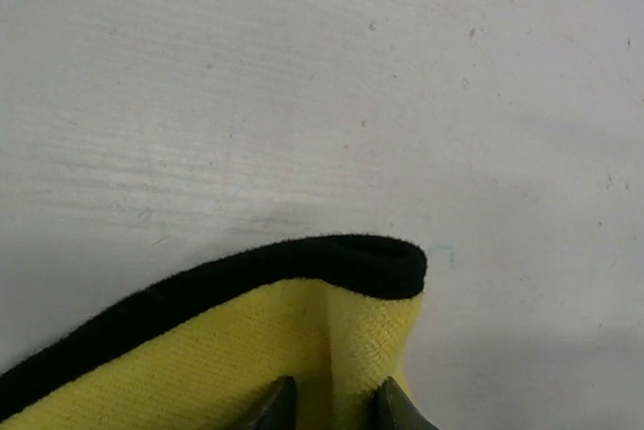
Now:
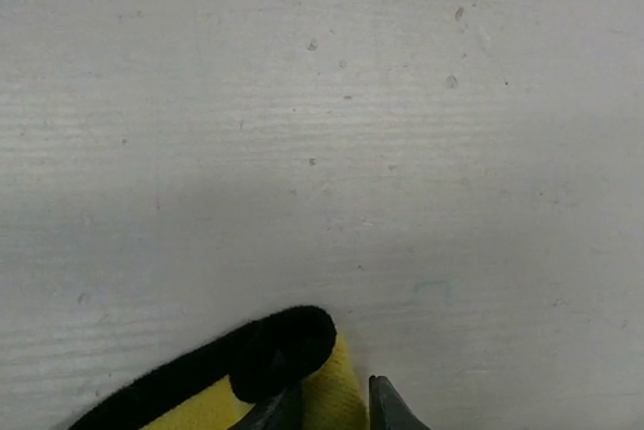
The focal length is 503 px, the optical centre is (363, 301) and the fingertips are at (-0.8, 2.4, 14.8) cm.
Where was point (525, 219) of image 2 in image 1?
[505, 205]
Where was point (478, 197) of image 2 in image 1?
[477, 180]
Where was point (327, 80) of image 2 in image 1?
[380, 58]
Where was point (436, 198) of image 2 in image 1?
[449, 175]
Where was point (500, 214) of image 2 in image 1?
[490, 197]
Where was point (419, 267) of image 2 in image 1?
[434, 231]
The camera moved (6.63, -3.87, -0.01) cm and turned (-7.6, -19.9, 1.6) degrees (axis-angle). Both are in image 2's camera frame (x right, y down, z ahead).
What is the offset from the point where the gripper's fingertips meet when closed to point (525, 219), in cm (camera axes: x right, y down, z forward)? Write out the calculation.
In image 1: (505, 205)
Lens distortion: small
Without the rotation = (505, 205) rotated by (7.6, 19.9, -1.6) degrees = (731, 100)
Shift in x = 731 - 525 = 206 px
Pixels from centre = 731 - 363 = 368 px
Depth = (focal length * move right - pixels from centre * move ahead) / shift = (503 * 6.63 - 368 * (-0.01)) / 206 = (3334.89 - (-3.68)) / 206 = 3338.57 / 206 = 16.2 cm
Right of the camera = (x - centre x) * depth / focal length = (525 - 363) * 16.2 / 503 = 5.2 cm
Down from the camera = (y - centre y) * depth / focal length = (219 - 301) * 16.2 / 503 = -2.6 cm
From the fingertips = (right, down, depth) - fingertips = (5.2, -2.6, 16.2) - (-0.8, 2.4, 14.8) = (6.0, -5.0, 1.4) cm
Is that point where the fingertips would close? no
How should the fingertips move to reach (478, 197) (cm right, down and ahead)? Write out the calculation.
In image 1: (477, 180)
Lens distortion: small
Without the rotation = (477, 180) rotated by (7.6, 19.9, -1.6) degrees = (692, 73)
Shift in x = 692 - 478 = 214 px
Pixels from centre = 692 - 363 = 329 px
Depth = (focal length * move right - pixels from centre * move ahead) / shift = (503 * 6.63 - 329 * (-0.01)) / 214 = (3334.89 - (-3.29)) / 214 = 3338.18 / 214 = 15.6 cm
Right of the camera = (x - centre x) * depth / focal length = (478 - 363) * 15.6 / 503 = 3.6 cm
Down from the camera = (y - centre y) * depth / focal length = (197 - 301) * 15.6 / 503 = -3.2 cm
From the fingertips = (right, down, depth) - fingertips = (3.6, -3.2, 15.6) - (-0.8, 2.4, 14.8) = (4.4, -5.6, 0.8) cm
Is that point where the fingertips would close? no
